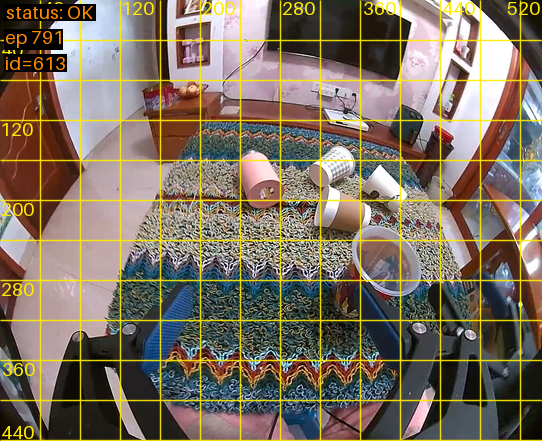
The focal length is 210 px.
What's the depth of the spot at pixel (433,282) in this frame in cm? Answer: About 30.3 cm
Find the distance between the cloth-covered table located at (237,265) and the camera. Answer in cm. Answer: About 30.4 cm
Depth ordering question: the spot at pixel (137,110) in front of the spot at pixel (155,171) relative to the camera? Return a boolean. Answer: False
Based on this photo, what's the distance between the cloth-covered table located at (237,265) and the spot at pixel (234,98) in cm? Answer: About 169.5 cm
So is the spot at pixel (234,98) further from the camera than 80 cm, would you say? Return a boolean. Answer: True
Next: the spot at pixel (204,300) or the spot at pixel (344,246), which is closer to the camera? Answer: The spot at pixel (204,300)
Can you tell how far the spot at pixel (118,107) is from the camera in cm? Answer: About 168.3 cm
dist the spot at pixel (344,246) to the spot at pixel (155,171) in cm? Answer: About 155.3 cm
